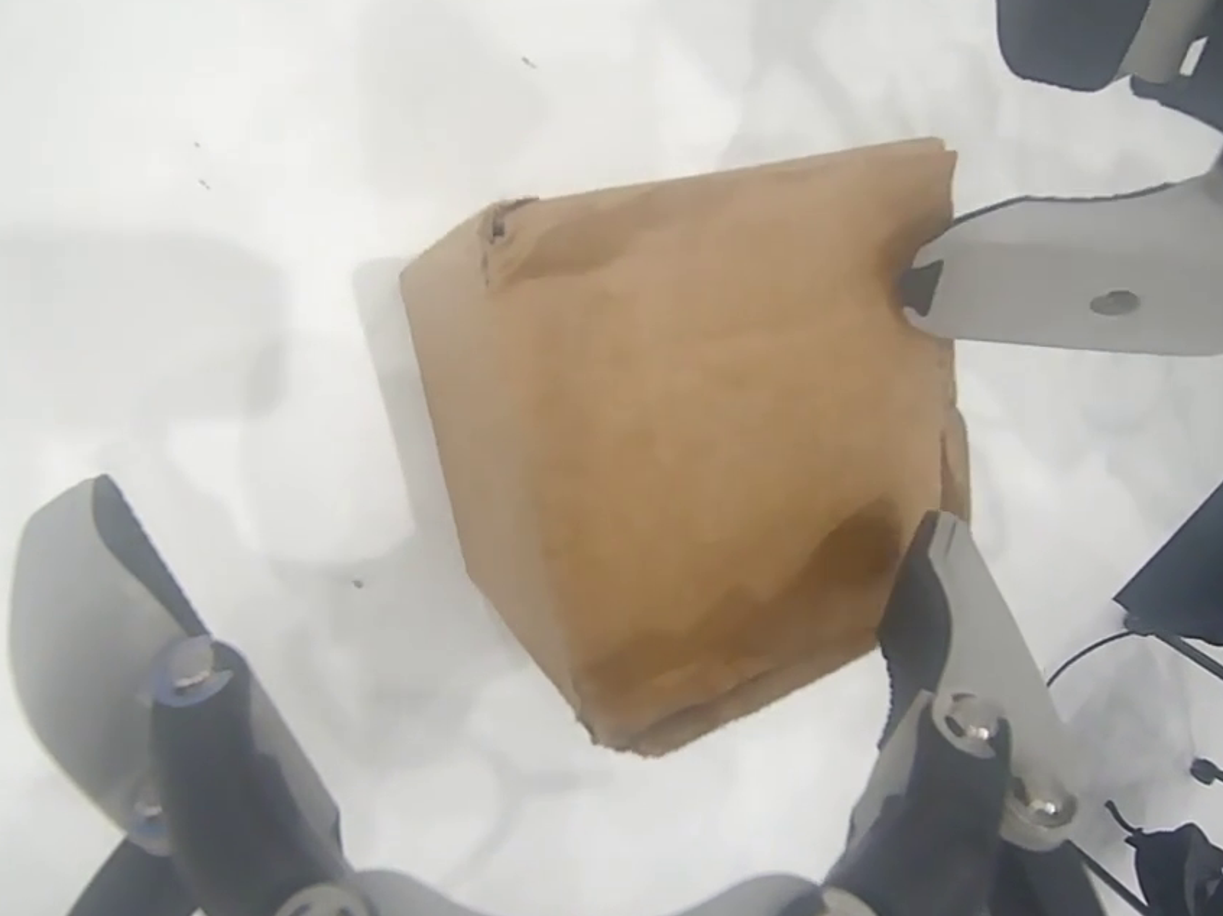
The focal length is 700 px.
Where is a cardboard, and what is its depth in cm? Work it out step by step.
Position in the image: (696, 422)
Endpoints: (671, 180), (752, 710)
Size in pixels = √((752 − 671)² + (710 − 180)²) = 536 px
True size ≈ 8.1 cm
Distance = focal length × true size ÷ size in pixels = 700 × 8.1 ÷ 536 = 10.6 cm
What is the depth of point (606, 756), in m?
0.20
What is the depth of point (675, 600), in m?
0.10
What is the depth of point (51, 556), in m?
0.08
